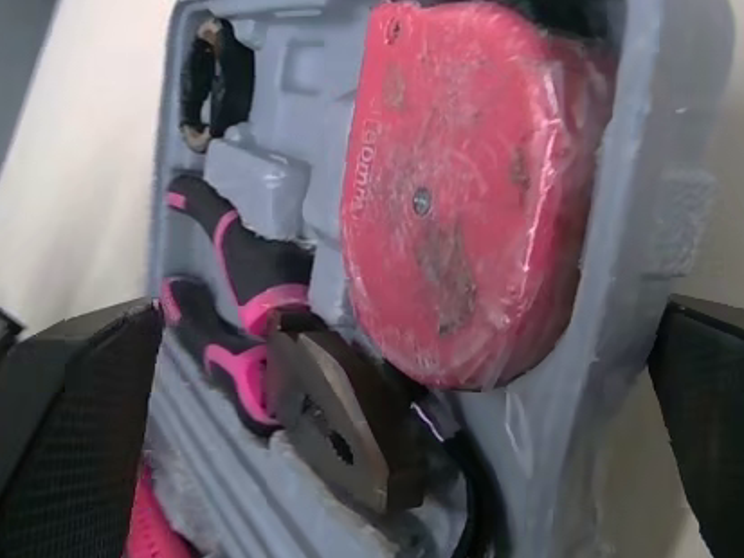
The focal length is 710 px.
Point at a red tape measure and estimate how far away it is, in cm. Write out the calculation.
Position in the image: (467, 177)
Edge pixels: (433, 387), (499, 6)
Size in the image = √((499 - 433)² + (387 - 6)²) = 387 px
True size ≈ 5.4 cm
Distance = focal length × true size / size in the image = 710 × 5.4 / 387 = 9.9 cm
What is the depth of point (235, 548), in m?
0.172
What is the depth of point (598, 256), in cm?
8.1
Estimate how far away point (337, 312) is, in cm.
14.1
